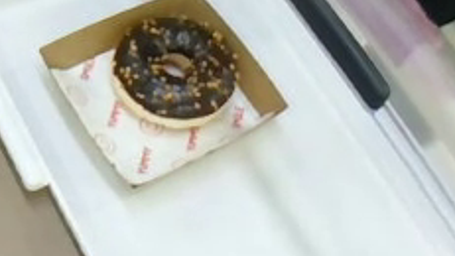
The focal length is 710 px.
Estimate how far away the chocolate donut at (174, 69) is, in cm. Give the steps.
Actual span ≈ 9.1 cm
Opposite edges: (113, 72), (235, 72)
Apparent span = 235 − 113 = 122 px
Depth = focal length × actual span / apparent span = 710 × 9.1 / 122 = 53.0 cm
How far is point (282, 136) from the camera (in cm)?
54.3
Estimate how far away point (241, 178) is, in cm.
51.9
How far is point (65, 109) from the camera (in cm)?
51.9
